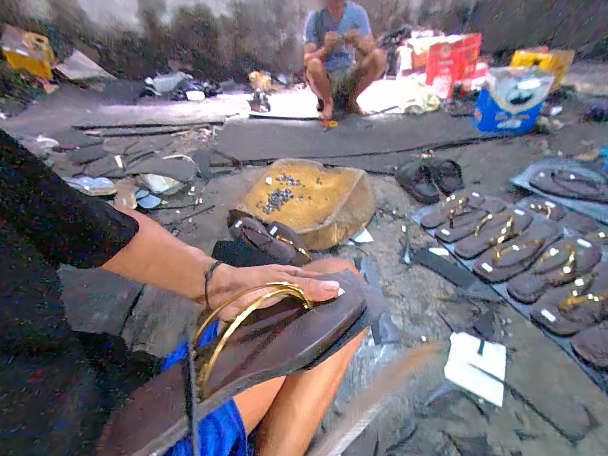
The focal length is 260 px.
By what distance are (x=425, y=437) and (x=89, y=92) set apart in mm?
2978

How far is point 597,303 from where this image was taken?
54.5 centimetres

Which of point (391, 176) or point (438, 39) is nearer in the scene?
point (391, 176)

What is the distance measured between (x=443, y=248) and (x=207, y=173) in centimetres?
108.8

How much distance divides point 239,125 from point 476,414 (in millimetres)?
1795

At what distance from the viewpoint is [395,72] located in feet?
7.420

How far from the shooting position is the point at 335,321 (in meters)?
0.228

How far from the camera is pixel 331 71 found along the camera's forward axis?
181.9 centimetres

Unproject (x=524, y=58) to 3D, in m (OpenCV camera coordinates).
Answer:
(1.263, -0.972, 1.470)

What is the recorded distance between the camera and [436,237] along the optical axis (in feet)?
2.779

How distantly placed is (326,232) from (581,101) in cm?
183.3

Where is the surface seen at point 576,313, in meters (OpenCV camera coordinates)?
(0.594, 0.187, 0.560)

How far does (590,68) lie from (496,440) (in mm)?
2354

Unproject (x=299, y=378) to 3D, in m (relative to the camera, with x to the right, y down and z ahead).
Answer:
(-0.006, 0.217, 0.369)

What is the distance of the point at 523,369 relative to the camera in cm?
51.8

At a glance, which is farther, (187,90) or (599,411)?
(187,90)

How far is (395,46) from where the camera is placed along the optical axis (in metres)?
2.069

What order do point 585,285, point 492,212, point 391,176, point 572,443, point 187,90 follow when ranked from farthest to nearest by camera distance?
point 187,90
point 391,176
point 492,212
point 585,285
point 572,443

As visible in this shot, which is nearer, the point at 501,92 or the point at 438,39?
the point at 501,92

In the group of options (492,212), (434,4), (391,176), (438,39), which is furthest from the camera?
(438,39)

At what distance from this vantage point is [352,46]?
1.416 meters

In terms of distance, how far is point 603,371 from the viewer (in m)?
0.496

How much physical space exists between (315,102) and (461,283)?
1906 millimetres
